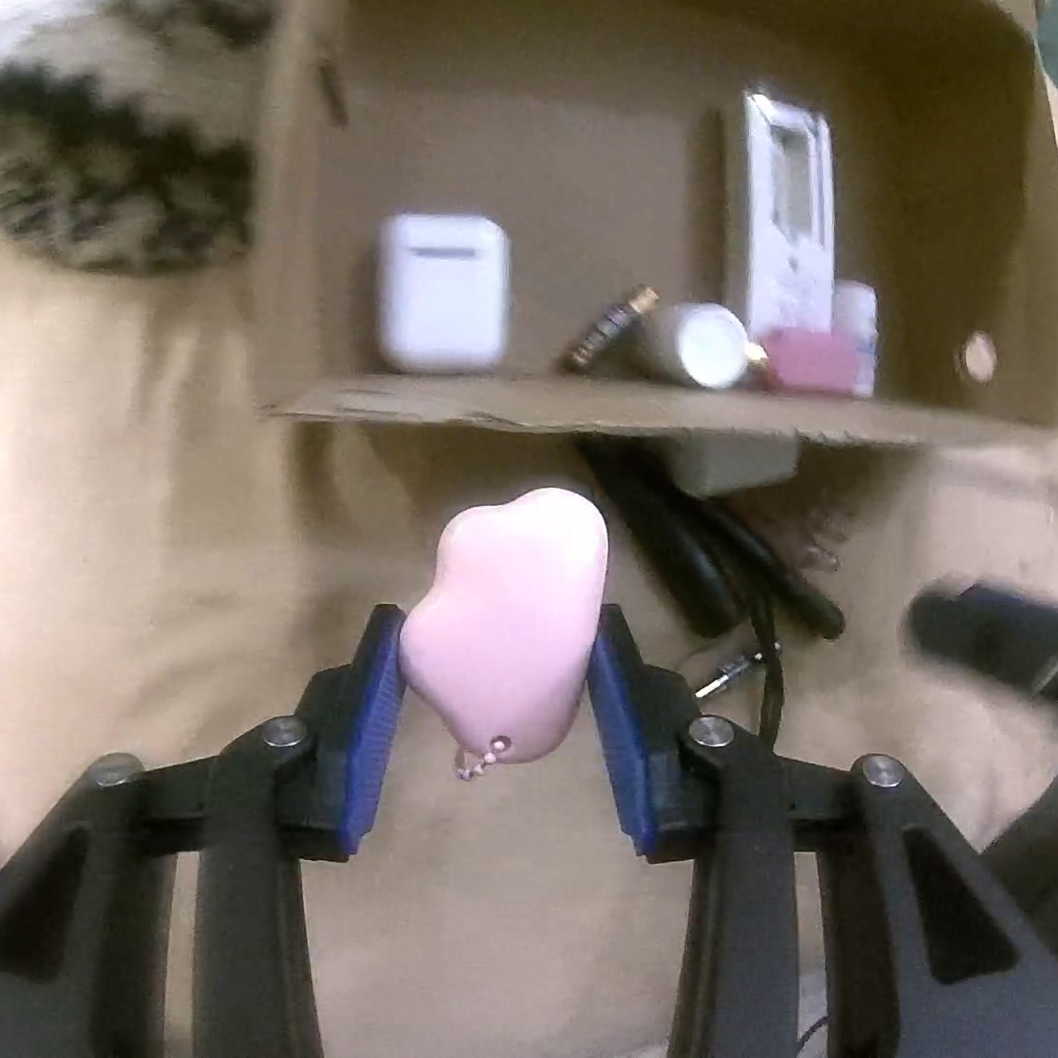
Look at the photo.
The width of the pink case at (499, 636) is 3.3 centimeters.
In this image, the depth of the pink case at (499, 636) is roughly 10.4 centimeters.
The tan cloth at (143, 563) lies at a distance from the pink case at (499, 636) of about 13.4 centimeters.
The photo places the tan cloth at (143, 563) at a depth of 17.0 centimeters.
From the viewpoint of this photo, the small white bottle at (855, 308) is 21.1 centimeters away.
